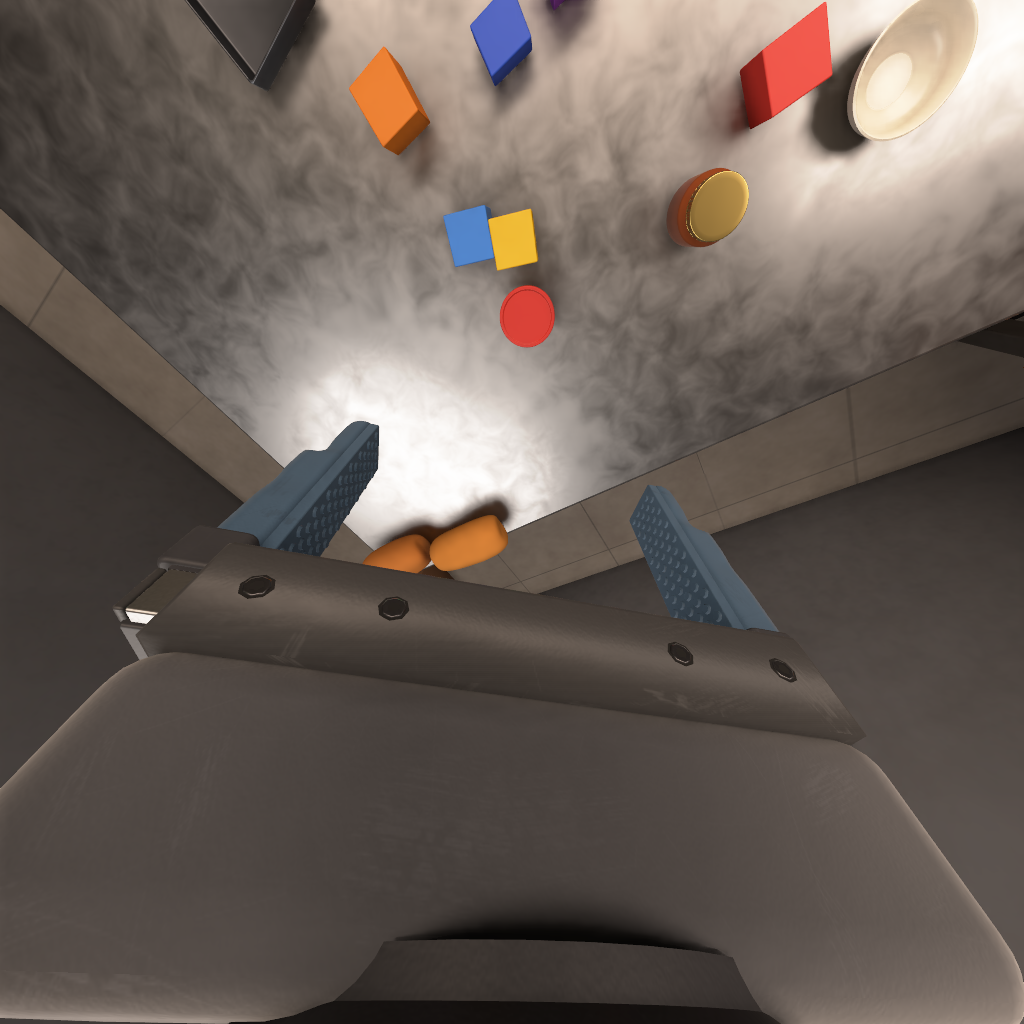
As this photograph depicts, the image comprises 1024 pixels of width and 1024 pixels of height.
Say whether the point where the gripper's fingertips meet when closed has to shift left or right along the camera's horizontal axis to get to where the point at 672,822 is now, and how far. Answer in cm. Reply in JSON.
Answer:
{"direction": "right", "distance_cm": 1.8}

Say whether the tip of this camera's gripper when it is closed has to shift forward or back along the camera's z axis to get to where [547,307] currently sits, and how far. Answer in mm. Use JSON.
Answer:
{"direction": "forward", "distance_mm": 456}

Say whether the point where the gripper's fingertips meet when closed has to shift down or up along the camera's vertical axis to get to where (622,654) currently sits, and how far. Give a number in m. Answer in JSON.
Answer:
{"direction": "down", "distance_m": 0.039}

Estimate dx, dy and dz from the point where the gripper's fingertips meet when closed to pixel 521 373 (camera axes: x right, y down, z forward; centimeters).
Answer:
(1.8, -26.3, 57.6)

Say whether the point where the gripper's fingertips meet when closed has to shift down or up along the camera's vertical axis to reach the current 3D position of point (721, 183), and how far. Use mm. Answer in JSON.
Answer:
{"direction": "up", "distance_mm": 409}

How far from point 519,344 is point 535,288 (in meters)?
0.089

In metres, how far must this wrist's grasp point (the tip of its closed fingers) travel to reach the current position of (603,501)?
1.829

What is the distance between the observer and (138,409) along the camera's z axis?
71.03 inches

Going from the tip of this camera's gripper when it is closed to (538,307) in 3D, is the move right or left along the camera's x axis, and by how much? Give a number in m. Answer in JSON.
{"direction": "right", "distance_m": 0.044}

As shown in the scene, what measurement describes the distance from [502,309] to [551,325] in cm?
8.7

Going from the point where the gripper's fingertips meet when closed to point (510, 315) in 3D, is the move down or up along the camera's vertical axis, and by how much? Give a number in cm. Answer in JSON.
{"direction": "up", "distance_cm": 32.1}

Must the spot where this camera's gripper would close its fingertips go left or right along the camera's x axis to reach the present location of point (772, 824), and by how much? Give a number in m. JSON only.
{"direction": "right", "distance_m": 0.031}

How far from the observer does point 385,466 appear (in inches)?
34.86

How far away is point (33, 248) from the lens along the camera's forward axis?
141.5cm

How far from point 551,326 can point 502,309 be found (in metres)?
0.088

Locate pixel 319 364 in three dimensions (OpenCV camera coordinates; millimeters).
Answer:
(-398, -305, 749)

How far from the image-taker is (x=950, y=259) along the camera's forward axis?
1.875ft

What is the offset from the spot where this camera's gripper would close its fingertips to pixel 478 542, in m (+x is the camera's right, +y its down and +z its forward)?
(-0.082, 0.089, 0.727)

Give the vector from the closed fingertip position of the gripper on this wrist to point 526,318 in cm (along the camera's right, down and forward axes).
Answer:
(2.4, -31.7, 46.8)

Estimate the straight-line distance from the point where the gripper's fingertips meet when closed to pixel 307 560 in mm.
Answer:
100
